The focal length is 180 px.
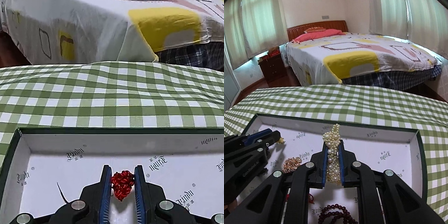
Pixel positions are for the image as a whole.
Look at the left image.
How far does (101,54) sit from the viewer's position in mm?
346

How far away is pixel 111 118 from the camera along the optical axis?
197 millimetres

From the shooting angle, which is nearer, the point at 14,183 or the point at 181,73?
the point at 14,183

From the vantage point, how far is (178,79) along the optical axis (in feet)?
0.930

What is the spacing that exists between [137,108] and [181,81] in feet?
0.421

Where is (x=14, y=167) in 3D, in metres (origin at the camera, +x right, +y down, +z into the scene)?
(-0.084, 0.045, 0.131)

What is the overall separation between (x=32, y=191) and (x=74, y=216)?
0.090 m

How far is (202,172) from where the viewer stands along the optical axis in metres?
0.150

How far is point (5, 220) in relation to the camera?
0.100 m

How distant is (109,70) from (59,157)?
16.6 cm

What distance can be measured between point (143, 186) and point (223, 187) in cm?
10.5

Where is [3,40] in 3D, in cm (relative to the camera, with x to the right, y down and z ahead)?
(-127.9, -86.3, 169.0)

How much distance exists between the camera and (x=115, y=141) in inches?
6.00

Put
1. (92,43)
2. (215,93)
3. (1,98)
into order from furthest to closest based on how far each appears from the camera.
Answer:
1. (92,43)
2. (215,93)
3. (1,98)

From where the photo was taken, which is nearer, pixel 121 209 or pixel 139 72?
pixel 121 209

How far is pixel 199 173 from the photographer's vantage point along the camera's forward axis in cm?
14.9

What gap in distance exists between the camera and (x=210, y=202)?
129 millimetres
